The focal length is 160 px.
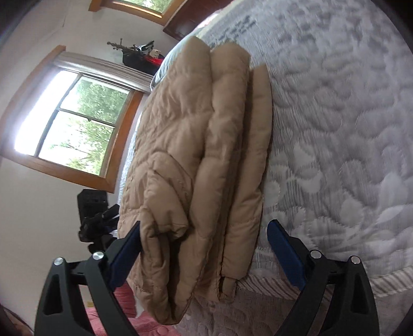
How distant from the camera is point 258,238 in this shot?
0.115 metres

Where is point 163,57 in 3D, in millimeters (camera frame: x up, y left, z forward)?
(1857, 714, 2172)

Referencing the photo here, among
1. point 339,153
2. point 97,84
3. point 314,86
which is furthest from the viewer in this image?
point 97,84

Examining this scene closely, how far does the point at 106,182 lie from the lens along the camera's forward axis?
58.21 inches

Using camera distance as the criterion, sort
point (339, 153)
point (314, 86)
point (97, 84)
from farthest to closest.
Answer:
point (97, 84) → point (314, 86) → point (339, 153)

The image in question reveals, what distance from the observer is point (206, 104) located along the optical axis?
11.9 cm

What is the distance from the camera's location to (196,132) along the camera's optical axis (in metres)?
0.110

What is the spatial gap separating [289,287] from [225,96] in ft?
0.479

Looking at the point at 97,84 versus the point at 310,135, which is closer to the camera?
the point at 310,135

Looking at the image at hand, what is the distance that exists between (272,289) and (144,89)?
7.777 ft

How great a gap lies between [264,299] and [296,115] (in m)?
0.150

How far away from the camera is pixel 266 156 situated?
0.408ft

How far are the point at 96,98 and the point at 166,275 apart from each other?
2.385 meters

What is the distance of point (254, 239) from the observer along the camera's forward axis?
0.367ft

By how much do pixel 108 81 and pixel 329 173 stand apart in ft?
8.429

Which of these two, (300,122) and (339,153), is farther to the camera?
(300,122)

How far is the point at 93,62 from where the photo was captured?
145.2 centimetres

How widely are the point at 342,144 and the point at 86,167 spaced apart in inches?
77.47

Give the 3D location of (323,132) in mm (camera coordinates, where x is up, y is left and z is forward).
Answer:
(27, -83, 91)

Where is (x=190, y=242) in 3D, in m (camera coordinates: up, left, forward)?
(-0.050, 0.011, 0.101)

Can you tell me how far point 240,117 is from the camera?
0.361 ft

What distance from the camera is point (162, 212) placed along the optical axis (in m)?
0.094
